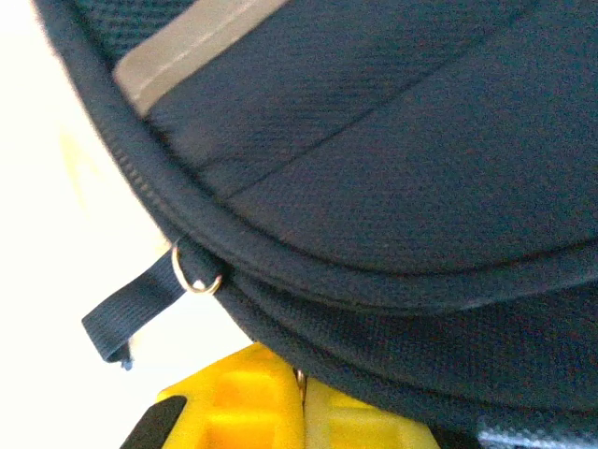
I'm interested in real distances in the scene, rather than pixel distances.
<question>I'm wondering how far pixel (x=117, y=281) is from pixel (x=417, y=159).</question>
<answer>roughly 0.202 m</answer>
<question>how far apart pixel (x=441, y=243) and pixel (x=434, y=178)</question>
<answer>I get 0.016 m.</answer>
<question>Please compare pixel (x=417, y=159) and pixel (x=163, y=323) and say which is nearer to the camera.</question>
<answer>It looks like pixel (x=417, y=159) is nearer.</answer>
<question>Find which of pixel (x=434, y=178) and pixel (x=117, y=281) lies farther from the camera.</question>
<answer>I'd go with pixel (x=117, y=281).</answer>
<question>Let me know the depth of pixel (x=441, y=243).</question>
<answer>I'd estimate 0.086 m.</answer>
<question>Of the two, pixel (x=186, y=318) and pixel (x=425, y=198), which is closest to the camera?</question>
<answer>pixel (x=425, y=198)</answer>
